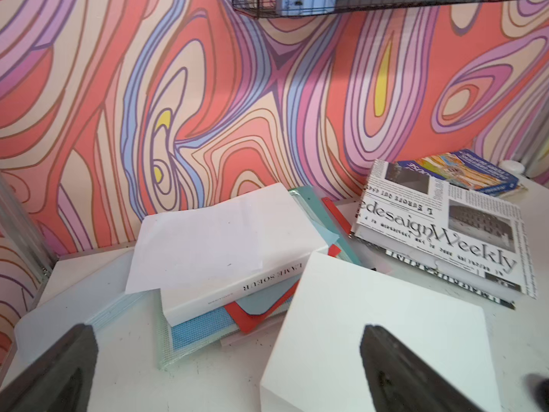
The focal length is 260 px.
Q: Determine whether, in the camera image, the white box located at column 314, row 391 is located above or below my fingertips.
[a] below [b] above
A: [a] below
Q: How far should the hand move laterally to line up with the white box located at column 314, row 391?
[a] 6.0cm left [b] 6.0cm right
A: [b] 6.0cm right
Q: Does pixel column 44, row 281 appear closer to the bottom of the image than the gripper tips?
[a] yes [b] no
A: [b] no
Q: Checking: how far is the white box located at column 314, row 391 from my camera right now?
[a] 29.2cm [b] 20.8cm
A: [b] 20.8cm
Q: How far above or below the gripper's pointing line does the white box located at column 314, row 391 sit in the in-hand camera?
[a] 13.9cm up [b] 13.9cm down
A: [b] 13.9cm down
